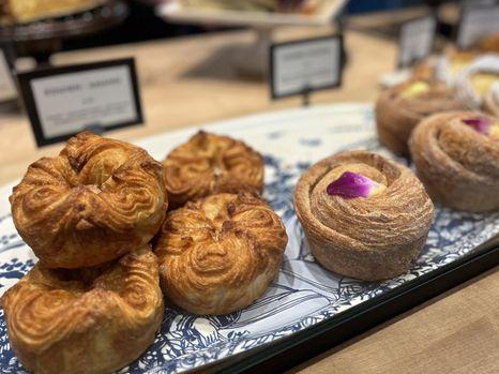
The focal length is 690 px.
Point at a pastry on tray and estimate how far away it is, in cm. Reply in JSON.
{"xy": [89, 203], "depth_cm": 42.3}
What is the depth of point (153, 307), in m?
0.428
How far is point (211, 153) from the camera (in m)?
0.576
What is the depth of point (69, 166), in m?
0.465
